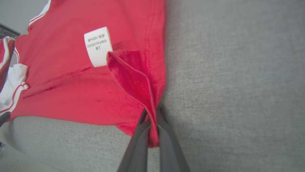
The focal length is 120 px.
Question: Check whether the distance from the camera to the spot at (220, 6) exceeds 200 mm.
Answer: No.

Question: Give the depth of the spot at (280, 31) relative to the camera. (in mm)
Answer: About 74 mm from the camera.

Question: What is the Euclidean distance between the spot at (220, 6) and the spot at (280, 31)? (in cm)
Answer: The distance is about 4.7 cm.

